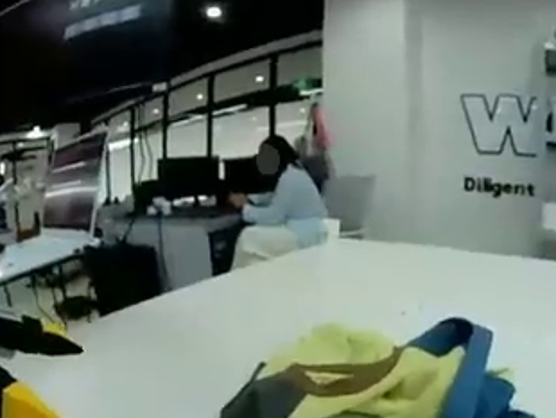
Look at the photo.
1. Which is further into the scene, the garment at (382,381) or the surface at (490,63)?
The surface at (490,63)
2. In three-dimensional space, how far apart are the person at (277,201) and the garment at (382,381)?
Around 2.04 m
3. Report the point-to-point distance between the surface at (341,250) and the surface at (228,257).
Around 1.44 m
